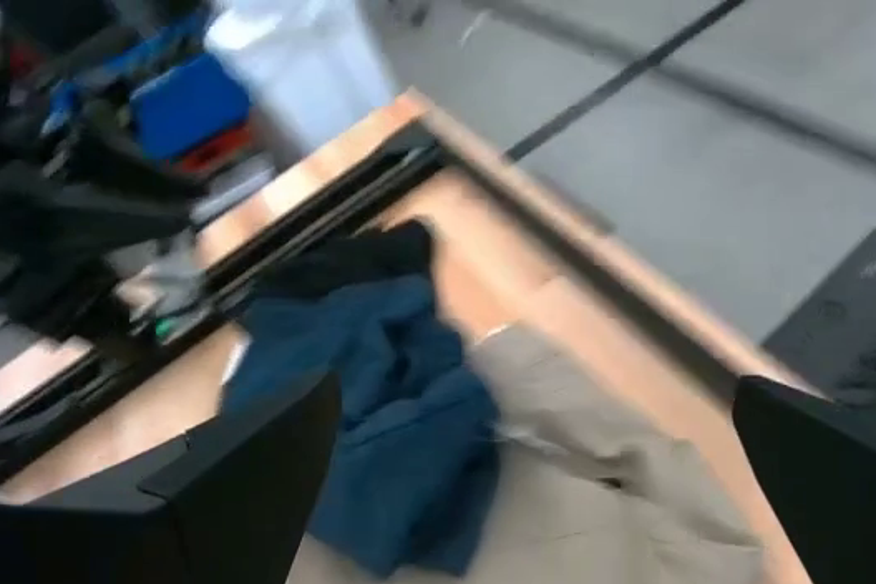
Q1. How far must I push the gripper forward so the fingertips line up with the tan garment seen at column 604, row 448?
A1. 172 millimetres in the pointing direction.

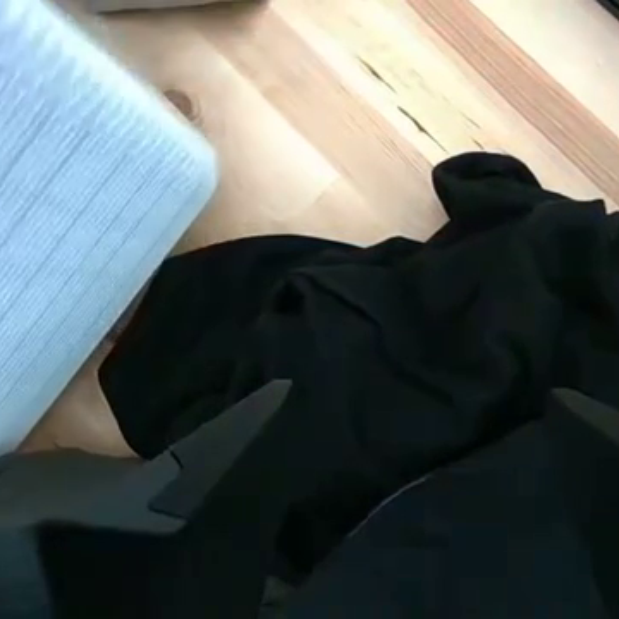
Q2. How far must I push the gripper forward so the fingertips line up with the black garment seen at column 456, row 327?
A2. 122 millimetres in the pointing direction.

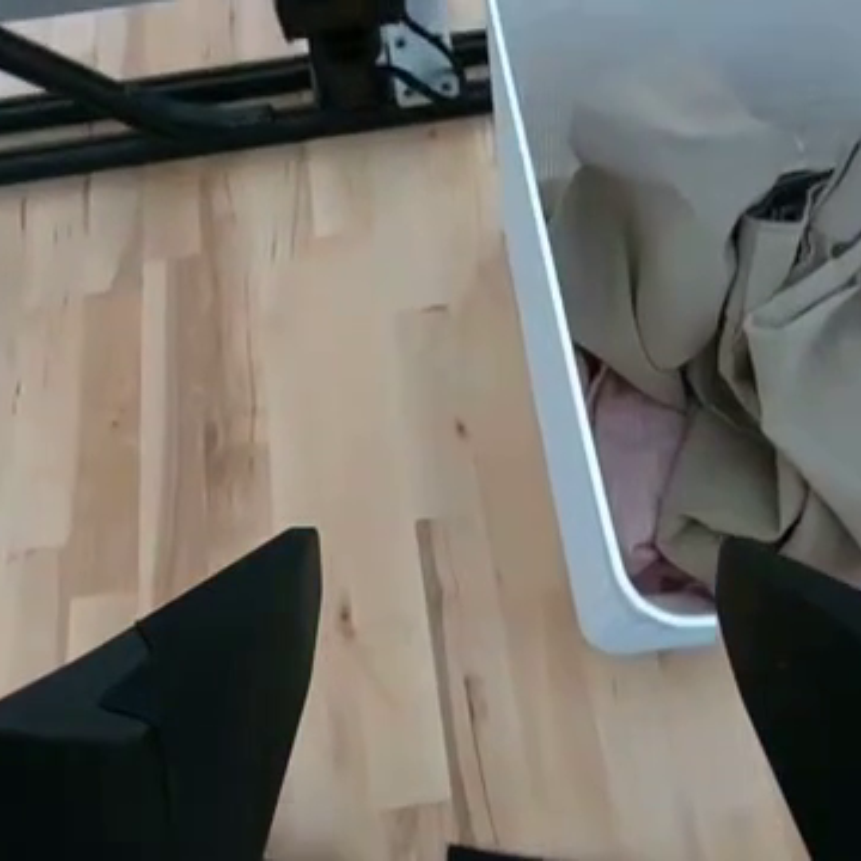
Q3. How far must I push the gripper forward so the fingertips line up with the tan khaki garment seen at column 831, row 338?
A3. 241 millimetres in the pointing direction.

